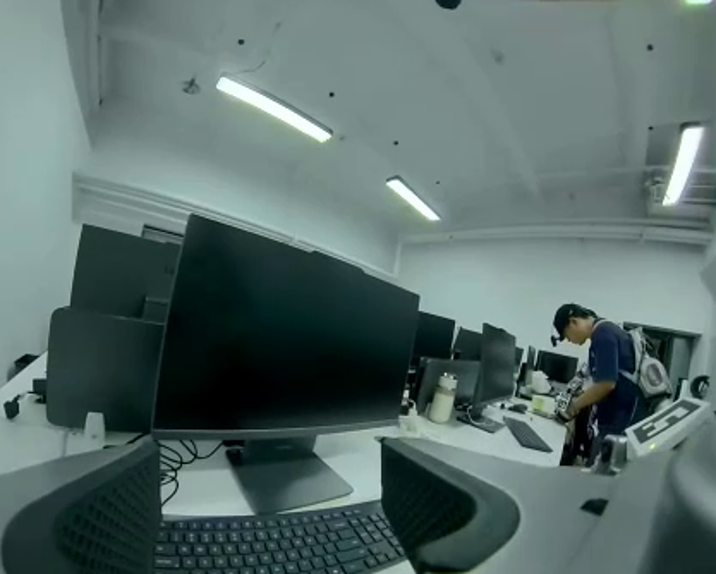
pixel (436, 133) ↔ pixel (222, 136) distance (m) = 2.7
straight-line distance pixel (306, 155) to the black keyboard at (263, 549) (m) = 4.0
